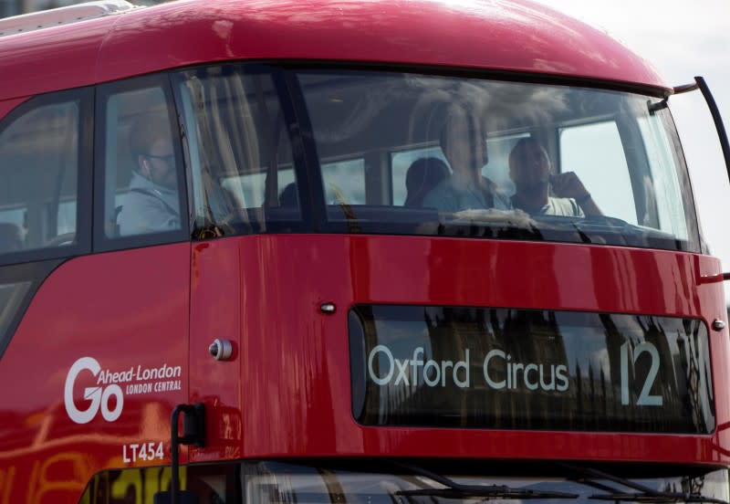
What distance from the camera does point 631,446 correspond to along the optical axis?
14.8 meters

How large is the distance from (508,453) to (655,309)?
1.34 m

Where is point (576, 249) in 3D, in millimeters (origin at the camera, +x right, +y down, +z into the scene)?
(1000, -11, 14836)

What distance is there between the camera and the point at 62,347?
48.5ft

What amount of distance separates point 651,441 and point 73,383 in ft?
9.03

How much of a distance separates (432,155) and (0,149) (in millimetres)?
2478

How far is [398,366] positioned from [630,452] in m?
1.43

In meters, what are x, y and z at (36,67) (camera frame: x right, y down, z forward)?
(-1.68, -0.94, 15.99)

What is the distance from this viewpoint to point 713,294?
1574 centimetres

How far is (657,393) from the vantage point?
49.5ft

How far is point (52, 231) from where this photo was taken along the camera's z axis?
15.3 m

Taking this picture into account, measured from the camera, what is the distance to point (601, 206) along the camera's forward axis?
15562 mm

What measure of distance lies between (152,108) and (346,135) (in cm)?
96

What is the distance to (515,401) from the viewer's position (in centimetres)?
1439

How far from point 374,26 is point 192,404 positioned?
2.15 meters

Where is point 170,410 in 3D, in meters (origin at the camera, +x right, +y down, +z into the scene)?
(-0.87, 0.71, 14.01)

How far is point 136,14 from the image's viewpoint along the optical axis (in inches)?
613

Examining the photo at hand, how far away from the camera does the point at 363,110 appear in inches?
580
